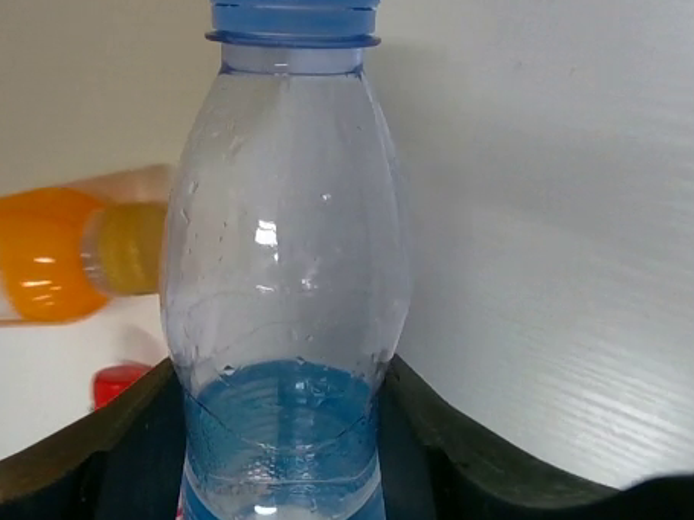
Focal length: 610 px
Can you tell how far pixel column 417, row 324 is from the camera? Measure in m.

~0.228 metres

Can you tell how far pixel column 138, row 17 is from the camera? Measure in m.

~0.254 metres

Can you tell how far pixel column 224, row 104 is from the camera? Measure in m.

~0.102 metres

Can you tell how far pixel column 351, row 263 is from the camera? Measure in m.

~0.108 metres

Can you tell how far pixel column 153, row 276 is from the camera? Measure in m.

~0.243 metres

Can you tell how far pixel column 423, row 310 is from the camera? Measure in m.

~0.226 metres

